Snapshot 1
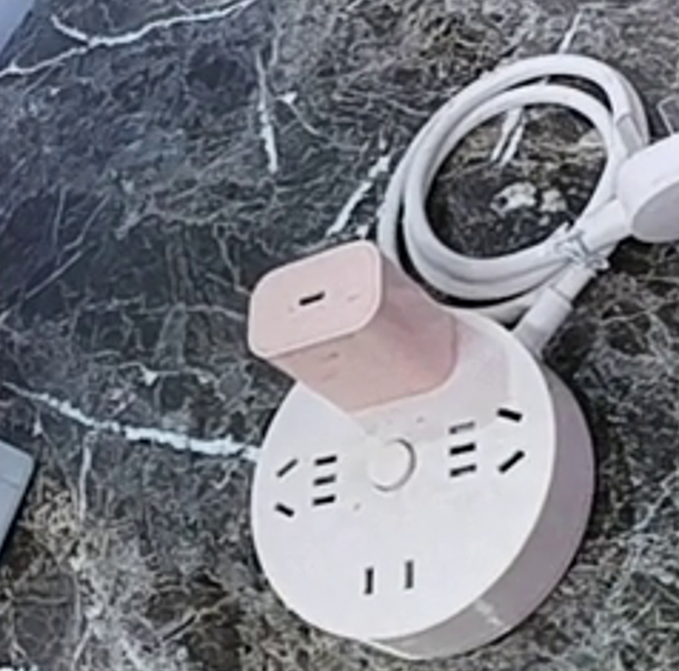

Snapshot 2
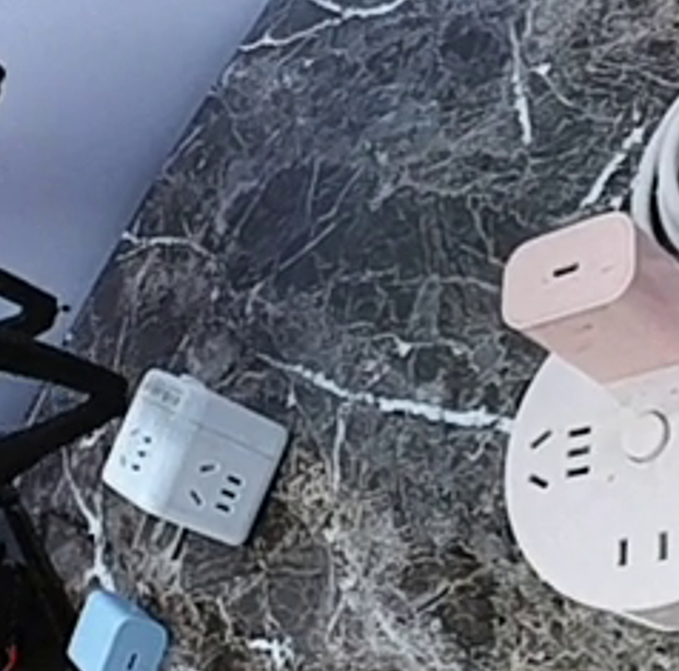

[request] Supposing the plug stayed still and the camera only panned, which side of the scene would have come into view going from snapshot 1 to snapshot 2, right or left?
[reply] Left.
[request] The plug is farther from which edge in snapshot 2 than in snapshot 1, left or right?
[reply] Left.
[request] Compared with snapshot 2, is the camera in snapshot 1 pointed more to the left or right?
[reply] Right.
